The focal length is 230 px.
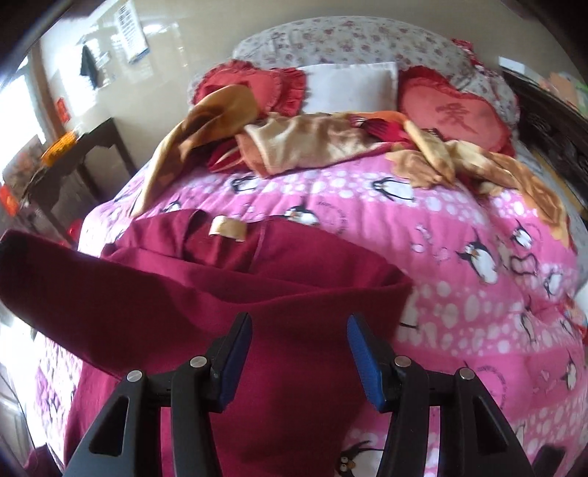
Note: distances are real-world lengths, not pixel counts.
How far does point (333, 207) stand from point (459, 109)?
631 mm

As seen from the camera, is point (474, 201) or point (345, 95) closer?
point (474, 201)

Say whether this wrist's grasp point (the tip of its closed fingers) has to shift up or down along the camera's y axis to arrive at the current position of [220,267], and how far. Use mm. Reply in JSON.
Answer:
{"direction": "up", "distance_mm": 31}

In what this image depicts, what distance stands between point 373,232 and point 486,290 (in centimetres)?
12.9

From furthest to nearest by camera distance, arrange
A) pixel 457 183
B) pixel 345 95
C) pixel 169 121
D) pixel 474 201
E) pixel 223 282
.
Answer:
pixel 169 121, pixel 345 95, pixel 457 183, pixel 474 201, pixel 223 282

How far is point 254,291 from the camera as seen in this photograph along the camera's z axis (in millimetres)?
178

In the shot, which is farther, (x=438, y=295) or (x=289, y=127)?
(x=289, y=127)

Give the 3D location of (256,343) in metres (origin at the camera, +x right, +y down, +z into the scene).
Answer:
(-0.026, 0.055, 0.142)

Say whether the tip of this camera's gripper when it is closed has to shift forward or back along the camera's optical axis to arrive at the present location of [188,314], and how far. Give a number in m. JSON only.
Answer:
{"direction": "forward", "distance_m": 0.035}

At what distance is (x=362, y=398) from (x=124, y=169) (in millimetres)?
2085

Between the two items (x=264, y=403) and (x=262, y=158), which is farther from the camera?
(x=262, y=158)

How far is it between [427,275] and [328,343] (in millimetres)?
110

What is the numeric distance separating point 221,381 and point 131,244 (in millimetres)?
283

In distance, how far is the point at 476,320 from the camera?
157 millimetres

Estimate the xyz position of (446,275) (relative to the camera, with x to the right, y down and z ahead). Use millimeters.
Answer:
(137, 13, 175)

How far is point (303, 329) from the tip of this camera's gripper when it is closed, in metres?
0.01

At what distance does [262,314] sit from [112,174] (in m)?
2.19

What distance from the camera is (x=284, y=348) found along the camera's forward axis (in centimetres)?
14.3

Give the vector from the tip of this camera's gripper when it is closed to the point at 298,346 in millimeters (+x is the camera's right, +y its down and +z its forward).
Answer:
(0, 21, 14)

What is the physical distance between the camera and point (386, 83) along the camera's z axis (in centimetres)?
47.7

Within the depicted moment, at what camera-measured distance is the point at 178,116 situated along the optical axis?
1.04 m

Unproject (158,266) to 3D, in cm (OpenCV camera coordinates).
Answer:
(-15.5, 0.6, 22.3)

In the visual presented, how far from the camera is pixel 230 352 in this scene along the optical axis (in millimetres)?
81

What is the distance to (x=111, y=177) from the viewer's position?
1.43 m

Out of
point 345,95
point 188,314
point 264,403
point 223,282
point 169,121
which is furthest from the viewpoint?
point 169,121

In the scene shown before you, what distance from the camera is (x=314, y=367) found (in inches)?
5.56

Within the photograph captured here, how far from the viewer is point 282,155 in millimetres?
264
